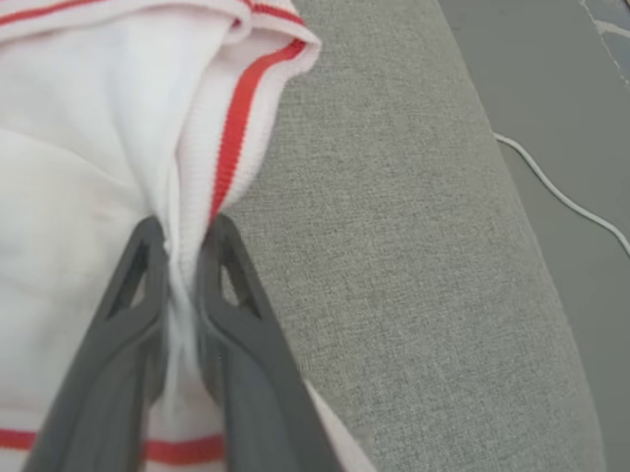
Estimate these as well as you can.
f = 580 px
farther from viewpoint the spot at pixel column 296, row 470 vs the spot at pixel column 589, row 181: The spot at pixel column 589, row 181.
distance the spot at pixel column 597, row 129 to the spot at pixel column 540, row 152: 138 millimetres.
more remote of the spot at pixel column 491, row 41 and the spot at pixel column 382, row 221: The spot at pixel column 491, row 41.
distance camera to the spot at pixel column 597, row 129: 986 millimetres.
